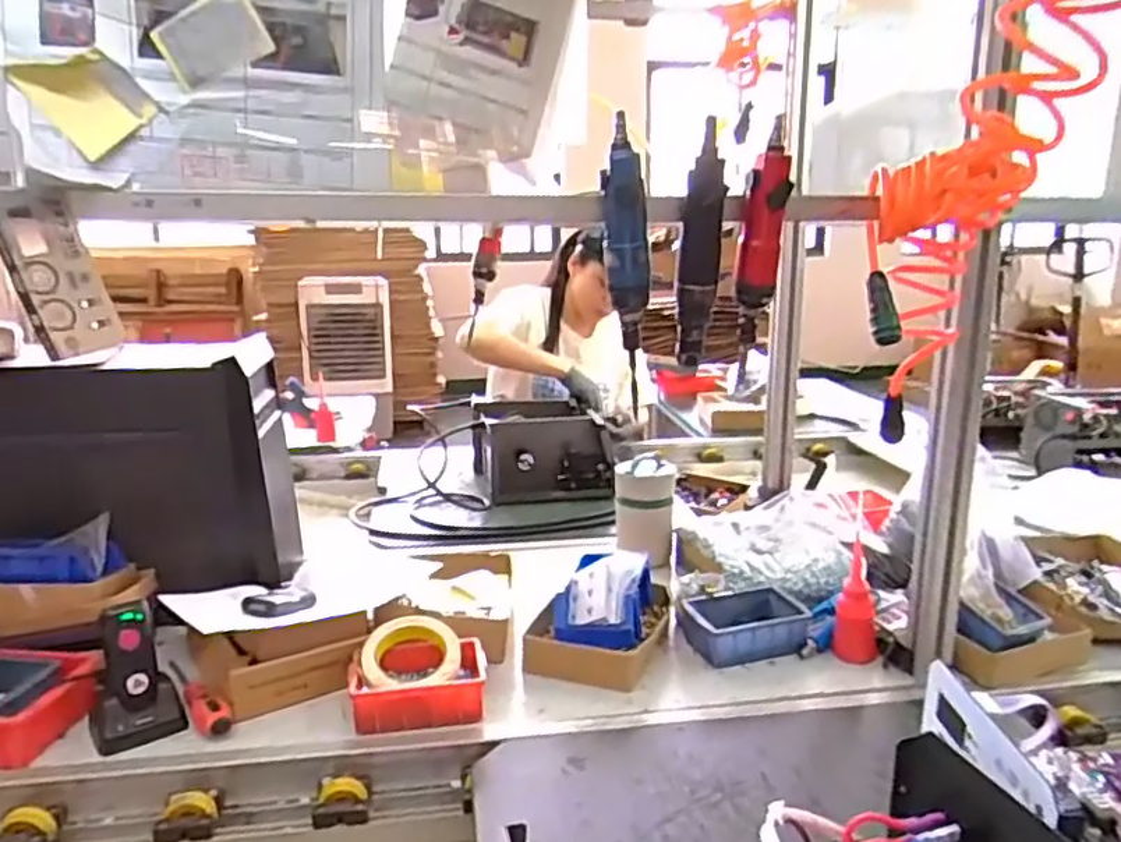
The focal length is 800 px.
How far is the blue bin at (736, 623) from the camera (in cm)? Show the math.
Opposite edges: (684, 636), (811, 617)
Real size ≈ 16.6 cm
Apparent size = √((811 - 684)² + (636 - 617)²) = 128 px
Distance from the camera = focal length · real size / apparent size = 800 · 16.6 / 128 = 103.8 cm
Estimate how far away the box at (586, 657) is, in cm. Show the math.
Opposite edges: (523, 637), (667, 637)
Real size ≈ 18.3 cm
Apparent size = 667 - 523 = 144 px
Distance from the camera = focal length · real size / apparent size = 800 · 18.3 / 144 = 101.7 cm
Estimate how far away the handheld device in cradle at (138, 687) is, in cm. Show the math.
Opposite edges: (105, 612), (147, 744)
Real size ≈ 14.7 cm
Apparent size = √((147 - 105)² + (744 - 612)²) = 139 px
Distance from the camera = focal length · real size / apparent size = 800 · 14.7 / 139 = 84.6 cm
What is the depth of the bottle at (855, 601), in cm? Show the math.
Opposite edges: (855, 538), (864, 665)
Real size ≈ 15.6 cm
Apparent size = √((864 - 855)² + (665 - 538)²) = 127 px
Distance from the camera = focal length · real size / apparent size = 800 · 15.6 / 127 = 98.3 cm
